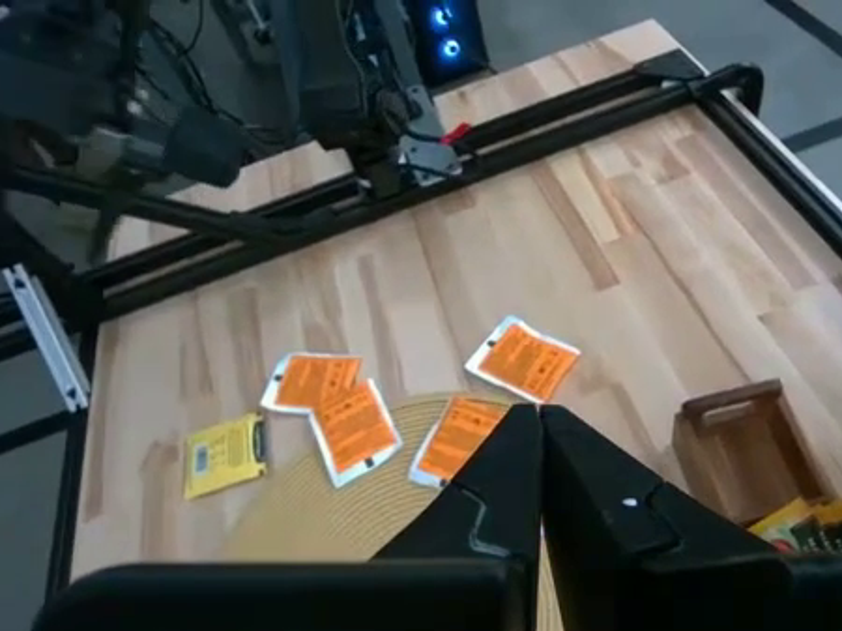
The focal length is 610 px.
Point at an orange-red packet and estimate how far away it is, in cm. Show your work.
Position in the image: (470, 418)
Opposite edges: (418, 482), (482, 401)
Span in pixels = √((482 - 418)² + (482 - 401)²) = 103 px
Physical span ≈ 8.5 cm
Depth = focal length × physical span / span in pixels = 610 × 8.5 / 103 = 50.3 cm
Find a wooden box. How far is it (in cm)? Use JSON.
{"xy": [745, 461], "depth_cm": 44.8}
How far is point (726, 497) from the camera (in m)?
0.44
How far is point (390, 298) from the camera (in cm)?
61.6
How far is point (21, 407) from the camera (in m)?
1.78
